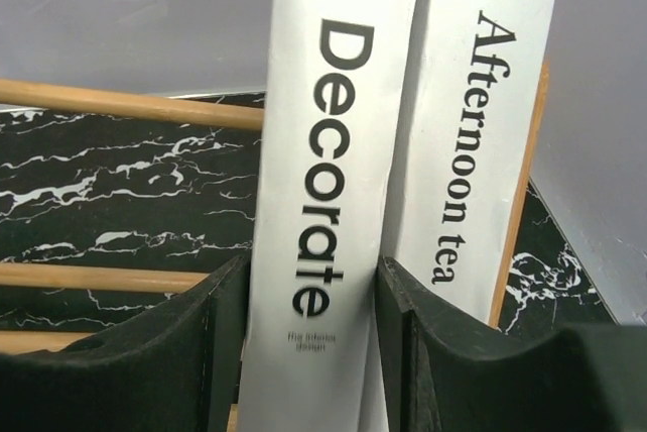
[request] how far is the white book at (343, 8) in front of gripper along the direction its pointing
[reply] 40 mm
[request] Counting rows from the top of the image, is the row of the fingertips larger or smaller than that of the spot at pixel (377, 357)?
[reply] smaller
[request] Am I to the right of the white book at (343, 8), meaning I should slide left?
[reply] no
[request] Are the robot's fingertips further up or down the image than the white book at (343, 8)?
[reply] down
